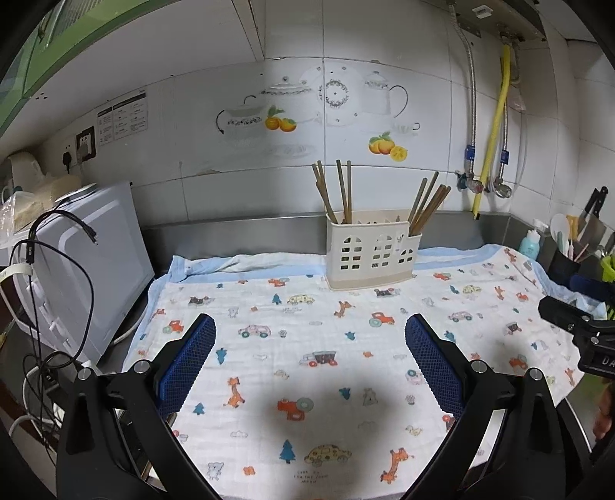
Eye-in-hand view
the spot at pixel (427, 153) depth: 499 mm.
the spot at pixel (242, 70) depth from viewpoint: 378 mm.
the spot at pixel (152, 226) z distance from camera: 500 mm.
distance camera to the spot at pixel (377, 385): 275 mm.
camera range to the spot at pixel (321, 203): 539 mm.
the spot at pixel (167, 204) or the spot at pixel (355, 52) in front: The spot at pixel (355, 52).
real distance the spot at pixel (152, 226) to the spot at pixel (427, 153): 709 mm.
